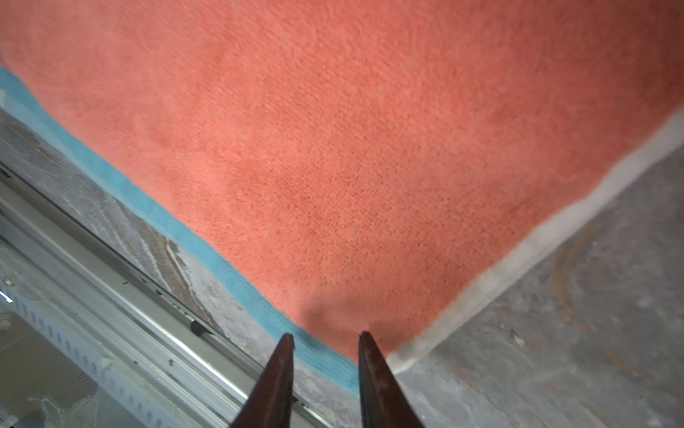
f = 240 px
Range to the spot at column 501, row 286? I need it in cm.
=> I'd estimate 8.4 centimetres.
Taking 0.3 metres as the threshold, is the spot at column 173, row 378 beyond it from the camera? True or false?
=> false
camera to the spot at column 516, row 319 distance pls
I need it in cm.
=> It's 8.6 centimetres away.
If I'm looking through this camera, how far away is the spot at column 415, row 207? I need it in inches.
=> The spot at column 415, row 207 sits about 3.0 inches away.
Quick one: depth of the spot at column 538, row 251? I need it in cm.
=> About 7.6 centimetres from the camera.
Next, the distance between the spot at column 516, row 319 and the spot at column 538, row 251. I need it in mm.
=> It comes to 26 millimetres.
